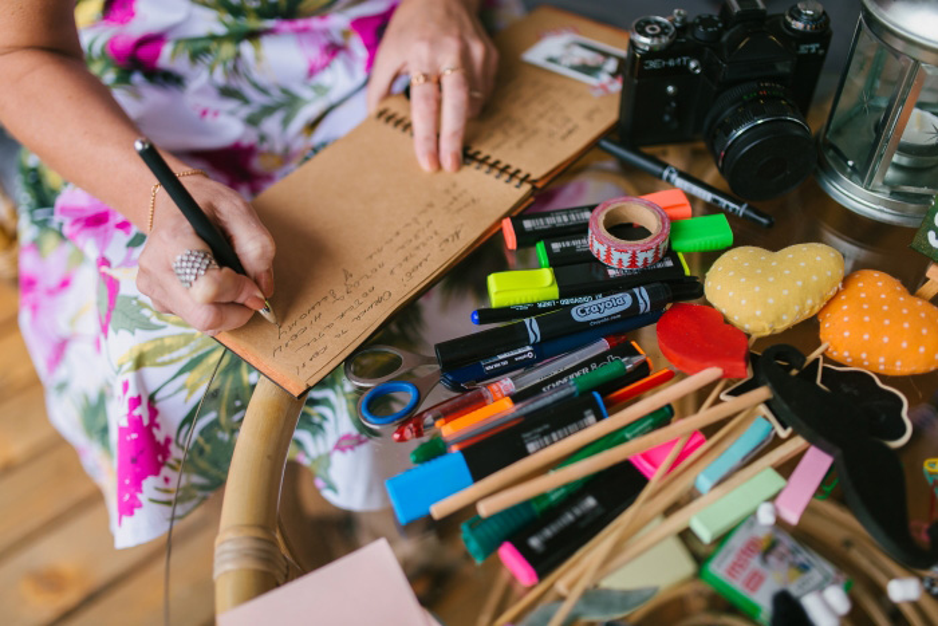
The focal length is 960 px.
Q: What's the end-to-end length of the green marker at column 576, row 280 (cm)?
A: 10.7cm.
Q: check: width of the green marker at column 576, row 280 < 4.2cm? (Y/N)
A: Y.
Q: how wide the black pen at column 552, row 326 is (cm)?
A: 1.3cm.
